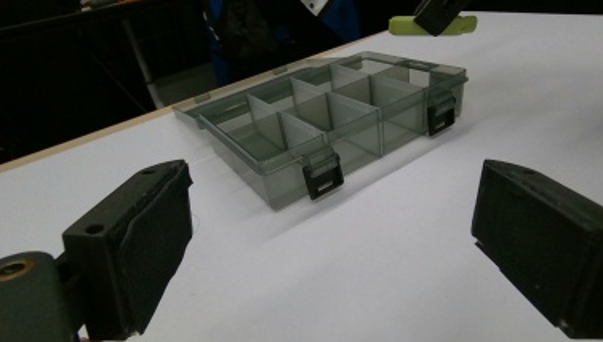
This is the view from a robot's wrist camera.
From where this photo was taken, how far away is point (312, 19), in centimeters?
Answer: 109.5 cm
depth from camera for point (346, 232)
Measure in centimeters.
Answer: 21.0 cm
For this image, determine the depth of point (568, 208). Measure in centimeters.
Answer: 6.7 cm
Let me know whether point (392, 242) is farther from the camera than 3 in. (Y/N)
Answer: Y
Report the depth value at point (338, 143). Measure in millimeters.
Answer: 238 mm
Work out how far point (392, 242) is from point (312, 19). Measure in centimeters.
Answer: 103.6 cm
